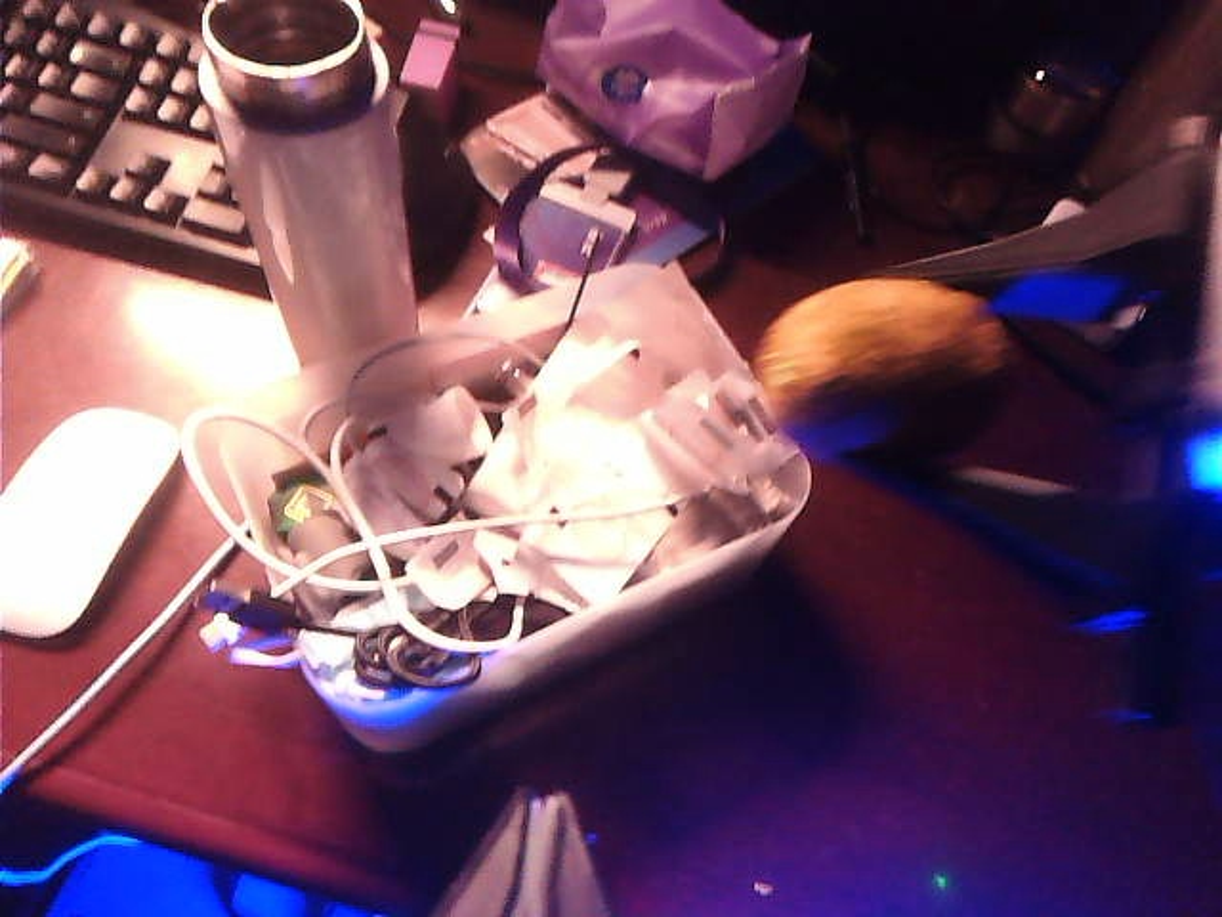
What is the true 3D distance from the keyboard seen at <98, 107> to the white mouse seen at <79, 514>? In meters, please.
0.248m
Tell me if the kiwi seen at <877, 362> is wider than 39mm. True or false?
true
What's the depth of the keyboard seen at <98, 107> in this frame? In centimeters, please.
49.1cm
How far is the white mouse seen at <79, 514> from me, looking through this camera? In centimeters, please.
39.6cm
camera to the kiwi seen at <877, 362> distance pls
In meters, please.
0.234m
